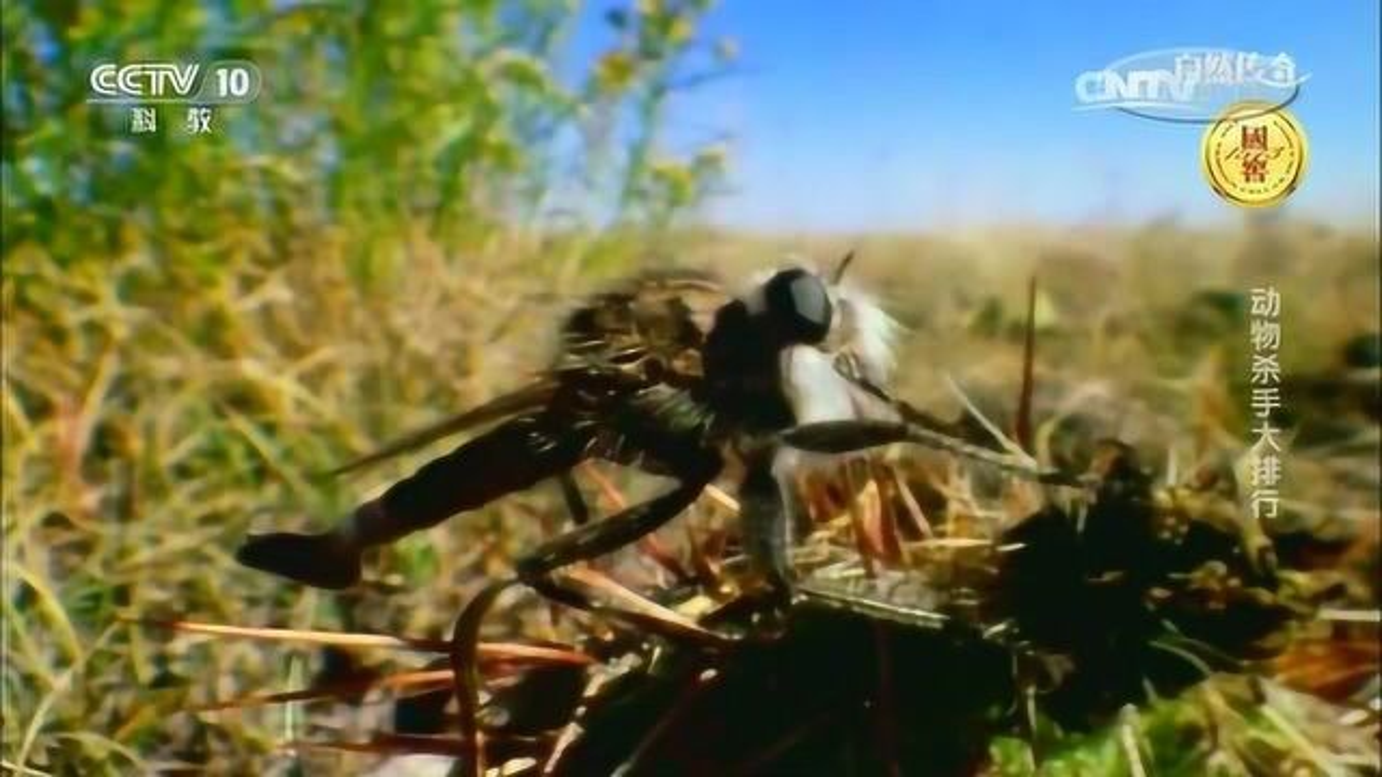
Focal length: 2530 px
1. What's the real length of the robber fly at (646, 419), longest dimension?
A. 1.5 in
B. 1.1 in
B
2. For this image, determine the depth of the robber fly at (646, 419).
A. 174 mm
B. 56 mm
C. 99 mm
C
